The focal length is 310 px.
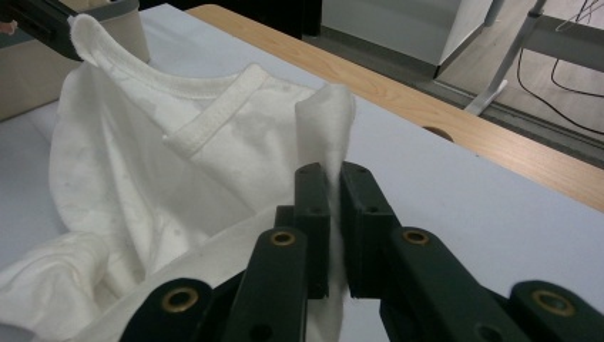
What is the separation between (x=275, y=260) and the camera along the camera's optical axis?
2.53 inches

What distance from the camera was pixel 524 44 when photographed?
1.332 meters

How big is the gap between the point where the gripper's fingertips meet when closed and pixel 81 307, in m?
0.178

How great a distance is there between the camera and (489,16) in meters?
2.029

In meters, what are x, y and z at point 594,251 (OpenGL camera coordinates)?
(0.242, -0.067, -0.254)

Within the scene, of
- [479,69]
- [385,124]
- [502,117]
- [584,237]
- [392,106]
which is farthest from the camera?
[479,69]

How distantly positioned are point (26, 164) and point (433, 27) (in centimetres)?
164.5

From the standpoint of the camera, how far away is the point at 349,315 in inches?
8.48

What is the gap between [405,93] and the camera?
0.440m

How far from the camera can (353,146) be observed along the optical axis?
13.05 inches

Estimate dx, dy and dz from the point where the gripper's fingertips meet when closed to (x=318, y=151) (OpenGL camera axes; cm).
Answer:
(-0.2, 1.4, -0.7)

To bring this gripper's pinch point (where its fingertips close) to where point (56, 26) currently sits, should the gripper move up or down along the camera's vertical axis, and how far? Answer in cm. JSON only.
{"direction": "up", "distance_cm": 10.6}

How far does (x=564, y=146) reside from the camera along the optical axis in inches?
52.10

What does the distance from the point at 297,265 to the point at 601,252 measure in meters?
0.317

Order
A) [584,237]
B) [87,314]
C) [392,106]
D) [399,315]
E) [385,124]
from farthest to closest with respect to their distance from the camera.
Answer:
[392,106]
[385,124]
[584,237]
[87,314]
[399,315]

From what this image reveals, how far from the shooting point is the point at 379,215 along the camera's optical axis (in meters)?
0.076

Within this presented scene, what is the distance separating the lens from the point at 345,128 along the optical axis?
0.122m

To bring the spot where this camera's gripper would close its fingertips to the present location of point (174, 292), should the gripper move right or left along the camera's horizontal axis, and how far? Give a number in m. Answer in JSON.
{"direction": "left", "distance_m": 0.033}

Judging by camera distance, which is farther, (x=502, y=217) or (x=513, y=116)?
(x=513, y=116)

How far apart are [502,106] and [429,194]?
1.518 meters

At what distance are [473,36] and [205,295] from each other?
7.714 feet

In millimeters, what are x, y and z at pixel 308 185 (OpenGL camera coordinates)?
(2, -5, -92)

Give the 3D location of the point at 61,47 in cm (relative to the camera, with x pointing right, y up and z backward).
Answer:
(-16.9, 8.7, -21.7)

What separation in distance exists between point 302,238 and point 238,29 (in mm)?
579

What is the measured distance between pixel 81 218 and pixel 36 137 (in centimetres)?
15.3

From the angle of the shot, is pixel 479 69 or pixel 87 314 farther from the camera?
pixel 479 69

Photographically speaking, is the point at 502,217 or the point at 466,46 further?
the point at 466,46
